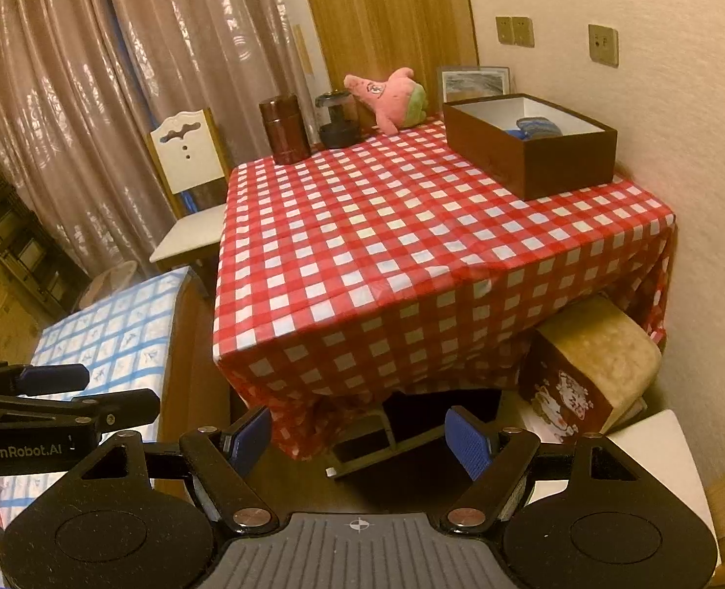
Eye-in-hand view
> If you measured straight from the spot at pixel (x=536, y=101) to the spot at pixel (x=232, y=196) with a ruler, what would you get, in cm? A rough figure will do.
About 81 centimeters.
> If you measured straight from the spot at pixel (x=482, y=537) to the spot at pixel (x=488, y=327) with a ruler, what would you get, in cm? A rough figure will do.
About 54 centimeters.
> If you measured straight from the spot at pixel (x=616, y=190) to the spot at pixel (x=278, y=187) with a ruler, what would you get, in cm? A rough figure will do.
About 76 centimeters.
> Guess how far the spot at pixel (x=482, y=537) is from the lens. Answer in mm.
About 49 millimeters.
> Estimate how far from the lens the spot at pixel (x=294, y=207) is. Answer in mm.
About 743 millimeters.
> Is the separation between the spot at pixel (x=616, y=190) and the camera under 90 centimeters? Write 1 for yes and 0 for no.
1
